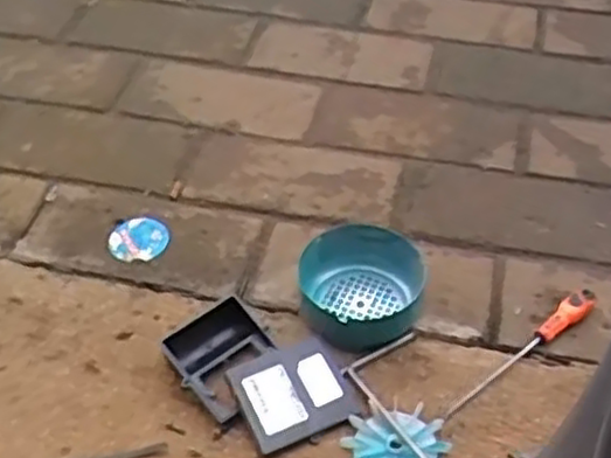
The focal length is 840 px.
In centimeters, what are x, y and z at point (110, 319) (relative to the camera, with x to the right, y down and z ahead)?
(-23.4, 10.9, 101.4)

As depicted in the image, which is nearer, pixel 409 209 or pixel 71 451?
pixel 71 451

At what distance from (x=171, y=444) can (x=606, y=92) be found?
3.019 feet

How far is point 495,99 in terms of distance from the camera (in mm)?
1364

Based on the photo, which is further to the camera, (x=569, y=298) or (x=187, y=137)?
(x=187, y=137)

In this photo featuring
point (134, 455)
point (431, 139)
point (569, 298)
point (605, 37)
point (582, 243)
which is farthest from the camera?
point (605, 37)

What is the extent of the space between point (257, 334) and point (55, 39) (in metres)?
0.788

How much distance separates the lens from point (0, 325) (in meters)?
1.008

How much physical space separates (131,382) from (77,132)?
1.589 ft

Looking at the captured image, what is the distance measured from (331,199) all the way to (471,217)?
193 mm

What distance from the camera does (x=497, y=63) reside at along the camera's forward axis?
143.9 centimetres

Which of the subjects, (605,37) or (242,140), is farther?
(605,37)

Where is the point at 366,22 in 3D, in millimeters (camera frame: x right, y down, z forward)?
(114, -386, 1569)

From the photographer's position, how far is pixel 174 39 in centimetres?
148.0

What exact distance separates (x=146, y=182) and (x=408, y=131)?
40.1cm

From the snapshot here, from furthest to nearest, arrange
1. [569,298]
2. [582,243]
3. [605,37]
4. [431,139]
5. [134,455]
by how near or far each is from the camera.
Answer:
[605,37] → [431,139] → [582,243] → [569,298] → [134,455]

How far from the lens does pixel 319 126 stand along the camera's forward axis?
1.311 metres

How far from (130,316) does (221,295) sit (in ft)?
0.365

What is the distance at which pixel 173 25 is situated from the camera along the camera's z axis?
4.923 ft

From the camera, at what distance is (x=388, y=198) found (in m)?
1.166

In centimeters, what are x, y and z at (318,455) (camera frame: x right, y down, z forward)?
(1.4, 23.7, 87.7)

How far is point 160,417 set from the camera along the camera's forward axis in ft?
2.989

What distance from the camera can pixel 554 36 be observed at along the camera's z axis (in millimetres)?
1525
